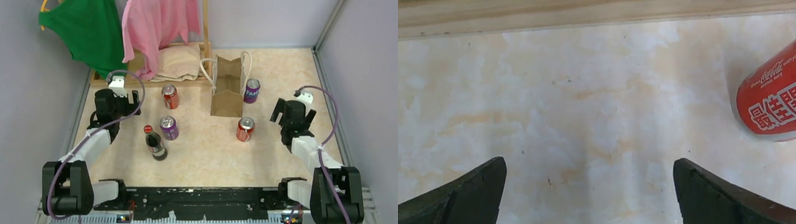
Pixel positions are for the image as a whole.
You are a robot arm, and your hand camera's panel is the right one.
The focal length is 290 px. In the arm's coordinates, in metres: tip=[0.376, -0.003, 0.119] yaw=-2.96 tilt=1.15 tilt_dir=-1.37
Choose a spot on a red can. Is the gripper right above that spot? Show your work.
Red can: at (784, 92)
Going straight down, the gripper lands at: (596, 184)
Offset right in the image ≈ 0.130 m
Offset up in the image ≈ 0.055 m
Image right, in the arm's axes = (cos(yaw), sin(yaw)) = (cos(-2.96), sin(-2.96)) = (-0.984, -0.181)
Image up, in the arm's axes = (-sin(yaw), cos(yaw)) = (0.181, -0.984)
Move = offset right × image right + offset up × image up = 0.130 × (-0.984, -0.181) + 0.055 × (0.181, -0.984) = (-0.118, -0.078) m
New position = tip + move = (0.376, -0.003) + (-0.118, -0.078) = (0.258, -0.081) m
Length of the move = √((-0.118)² + (-0.078)²) = 0.141 m
Lined up (within 0.02 m)? 0.141 ≥ 0.02, so no
